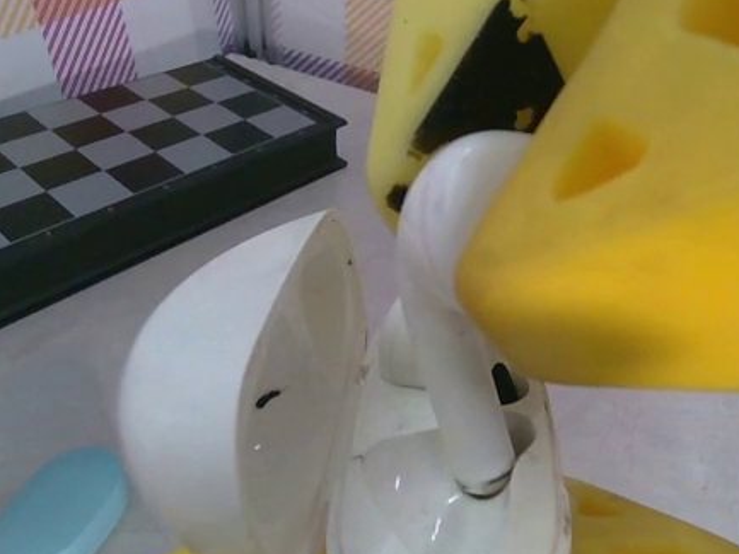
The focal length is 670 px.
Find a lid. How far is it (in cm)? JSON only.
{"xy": [236, 403], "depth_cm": 4.8}
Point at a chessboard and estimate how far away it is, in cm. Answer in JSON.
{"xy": [40, 201], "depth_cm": 43.3}
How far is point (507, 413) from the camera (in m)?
0.065
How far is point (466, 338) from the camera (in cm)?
5.6
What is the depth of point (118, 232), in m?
0.439
